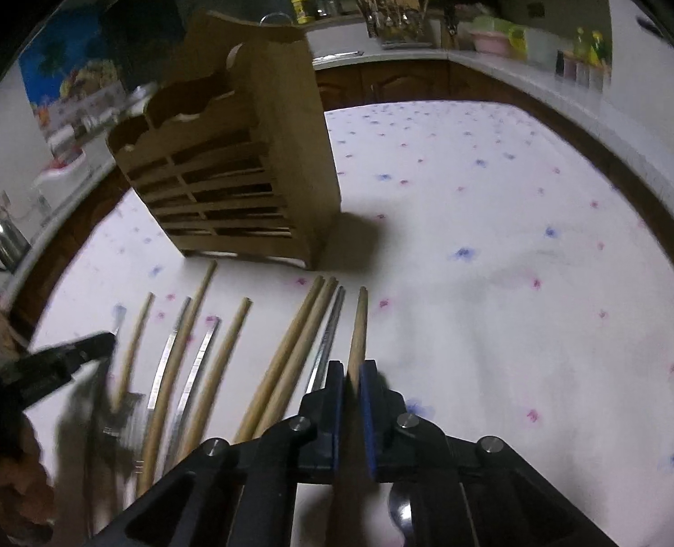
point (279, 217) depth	15.0 cm
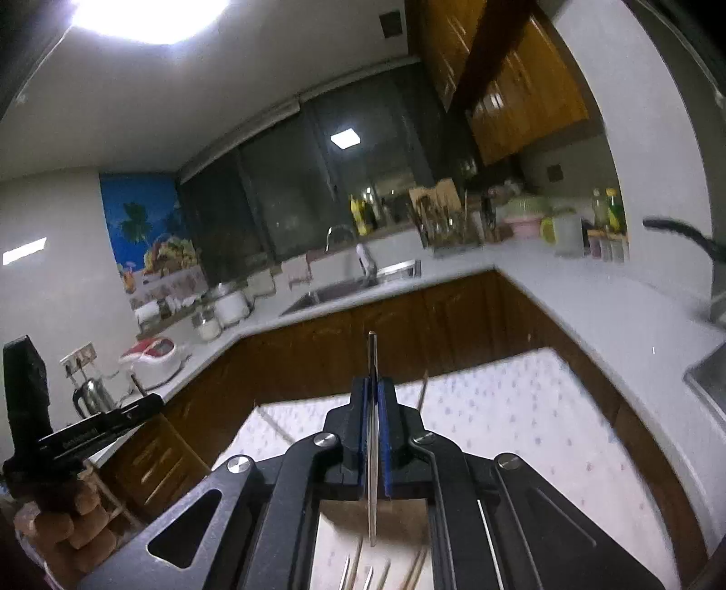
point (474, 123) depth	132.4 cm
